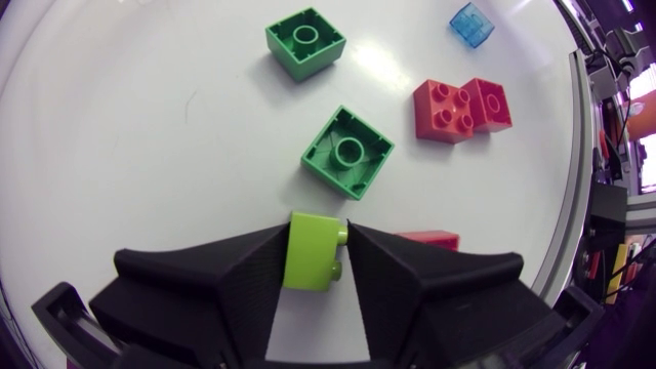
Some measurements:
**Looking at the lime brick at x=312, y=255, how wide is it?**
2.0 cm

